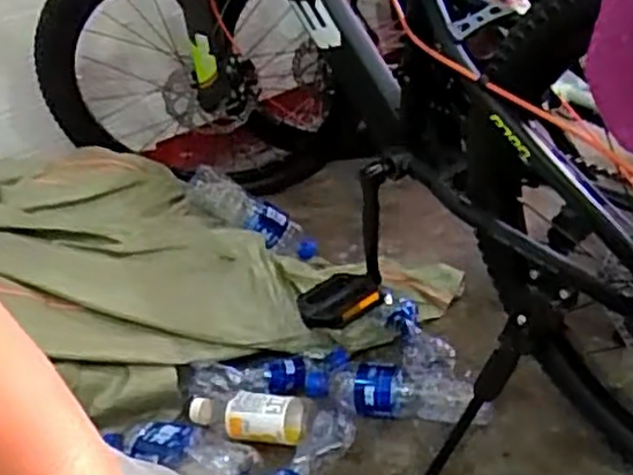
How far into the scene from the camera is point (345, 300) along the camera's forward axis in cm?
91.7

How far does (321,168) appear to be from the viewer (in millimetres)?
1462

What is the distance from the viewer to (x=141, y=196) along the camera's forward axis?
115.9 cm

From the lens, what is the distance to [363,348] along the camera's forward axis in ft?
3.301

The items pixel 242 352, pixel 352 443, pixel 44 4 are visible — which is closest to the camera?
pixel 352 443

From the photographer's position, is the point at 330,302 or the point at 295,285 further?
the point at 295,285

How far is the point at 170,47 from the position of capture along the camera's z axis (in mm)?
1173

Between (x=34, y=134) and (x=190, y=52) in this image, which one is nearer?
(x=190, y=52)

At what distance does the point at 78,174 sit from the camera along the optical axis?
1174 mm

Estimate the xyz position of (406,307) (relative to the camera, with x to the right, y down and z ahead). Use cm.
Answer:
(12.4, 9.6, 101.2)

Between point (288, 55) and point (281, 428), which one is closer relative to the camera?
point (281, 428)

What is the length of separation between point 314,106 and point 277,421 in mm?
735

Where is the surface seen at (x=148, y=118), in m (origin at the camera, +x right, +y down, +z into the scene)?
(-0.295, -0.210, 1.349)

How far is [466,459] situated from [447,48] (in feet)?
1.478

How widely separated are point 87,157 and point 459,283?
0.621 meters

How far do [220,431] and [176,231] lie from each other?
322mm

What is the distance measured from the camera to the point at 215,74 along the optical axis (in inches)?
46.33

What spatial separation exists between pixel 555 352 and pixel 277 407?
0.326 m

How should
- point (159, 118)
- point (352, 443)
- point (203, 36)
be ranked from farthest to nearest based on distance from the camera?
point (159, 118) → point (203, 36) → point (352, 443)

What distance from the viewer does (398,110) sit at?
88.0 centimetres

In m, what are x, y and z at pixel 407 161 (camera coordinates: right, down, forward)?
(0.109, -0.090, 0.887)

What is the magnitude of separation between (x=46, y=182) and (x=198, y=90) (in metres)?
0.273

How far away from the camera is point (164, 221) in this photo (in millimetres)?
1105
